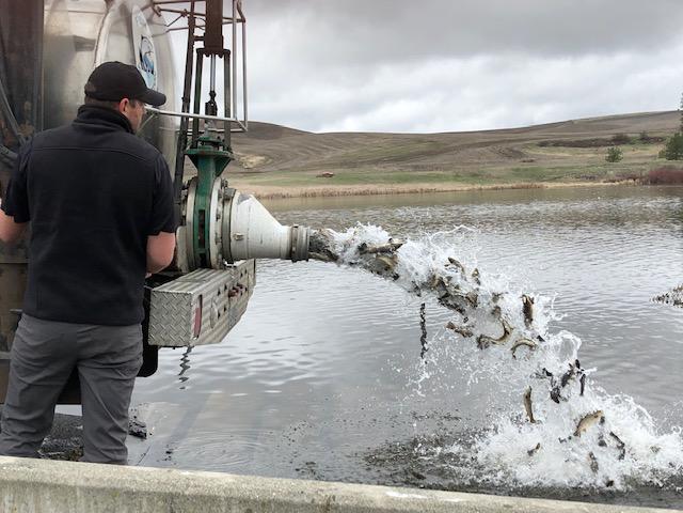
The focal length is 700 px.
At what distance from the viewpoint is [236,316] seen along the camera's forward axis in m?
5.59

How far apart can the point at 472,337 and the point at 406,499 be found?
323cm

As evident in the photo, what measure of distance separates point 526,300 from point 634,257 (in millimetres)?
10245

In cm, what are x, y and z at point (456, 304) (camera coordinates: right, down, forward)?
(91, 38, 554)

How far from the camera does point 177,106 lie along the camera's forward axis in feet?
20.2

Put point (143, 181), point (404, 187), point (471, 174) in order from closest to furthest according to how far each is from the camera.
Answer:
point (143, 181) → point (404, 187) → point (471, 174)

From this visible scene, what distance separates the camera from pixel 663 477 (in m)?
4.84

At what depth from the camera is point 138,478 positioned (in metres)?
2.58

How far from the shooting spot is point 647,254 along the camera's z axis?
14.6m

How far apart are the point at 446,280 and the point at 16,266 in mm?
3092

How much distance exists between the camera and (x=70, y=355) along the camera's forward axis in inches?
124

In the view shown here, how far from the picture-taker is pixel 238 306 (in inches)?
223

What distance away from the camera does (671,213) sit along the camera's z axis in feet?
78.8

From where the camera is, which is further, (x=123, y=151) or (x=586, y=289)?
(x=586, y=289)

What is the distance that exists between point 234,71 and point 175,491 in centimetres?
375

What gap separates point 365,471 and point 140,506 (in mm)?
2724

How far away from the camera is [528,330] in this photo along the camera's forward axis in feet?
17.6

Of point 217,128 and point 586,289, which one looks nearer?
point 217,128

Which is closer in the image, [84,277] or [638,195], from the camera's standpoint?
[84,277]

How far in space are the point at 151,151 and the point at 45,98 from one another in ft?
6.31

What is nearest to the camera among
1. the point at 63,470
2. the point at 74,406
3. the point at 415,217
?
the point at 63,470

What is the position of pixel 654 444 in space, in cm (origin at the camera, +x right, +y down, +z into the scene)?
(234, 140, 521)

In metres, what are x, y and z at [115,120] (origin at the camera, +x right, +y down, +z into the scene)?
(-1.03, -0.62, 3.17)
